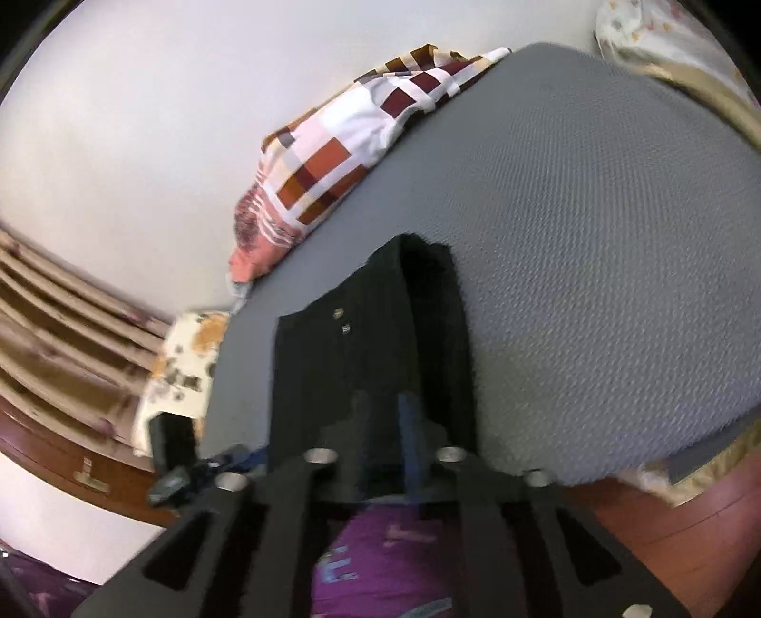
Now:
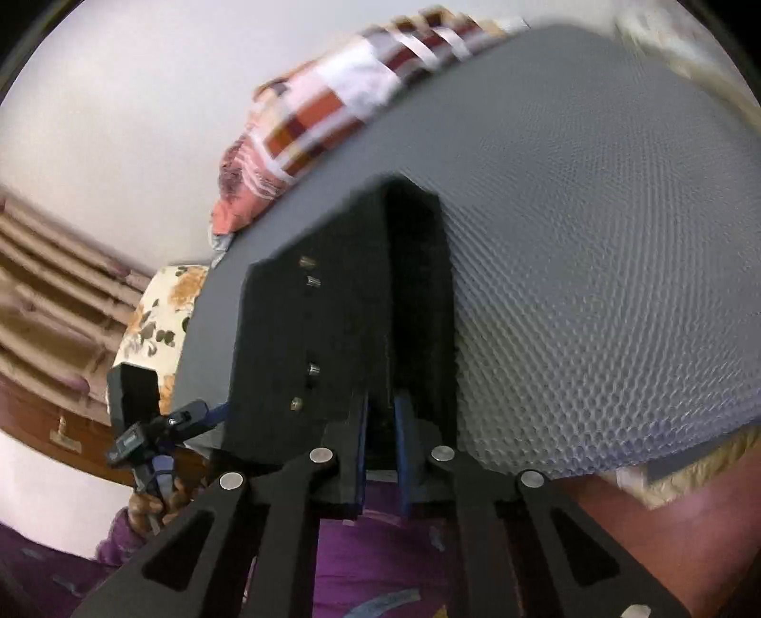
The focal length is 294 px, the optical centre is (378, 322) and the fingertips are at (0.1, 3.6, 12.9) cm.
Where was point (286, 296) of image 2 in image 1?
[315, 344]
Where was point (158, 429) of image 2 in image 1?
[200, 471]
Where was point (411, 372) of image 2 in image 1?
[436, 402]
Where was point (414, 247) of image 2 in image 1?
[429, 295]
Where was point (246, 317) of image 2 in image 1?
[278, 365]
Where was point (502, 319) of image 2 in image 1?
[513, 351]
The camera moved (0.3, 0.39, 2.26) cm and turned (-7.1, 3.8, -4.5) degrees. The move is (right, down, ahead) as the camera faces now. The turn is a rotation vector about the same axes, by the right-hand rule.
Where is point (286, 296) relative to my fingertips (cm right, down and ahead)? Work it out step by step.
Same point in image 1: (315, 344)
Lens distortion: too large to triangulate
Estimated depth ≈ 21.7 cm
Right of the camera ≈ -7.0 cm
Down from the camera ≈ -1.9 cm
Offset = (right, down, depth) - fingertips = (-7.0, -1.9, 21.7) - (0.1, 3.6, 12.9) = (-7.1, -5.5, 8.8) cm
Between the fingers? no
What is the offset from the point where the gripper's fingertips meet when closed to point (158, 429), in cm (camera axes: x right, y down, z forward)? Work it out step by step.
Same point in image 1: (200, 471)
Lens distortion: too large to triangulate
Estimated depth ≈ 19.2 cm
Right of the camera ≈ -19.4 cm
Down from the camera ≈ 9.4 cm
Offset = (right, down, depth) - fingertips = (-19.4, 9.4, 19.2) - (0.1, 3.6, 12.9) = (-19.5, 5.8, 6.3) cm
Between the fingers? no
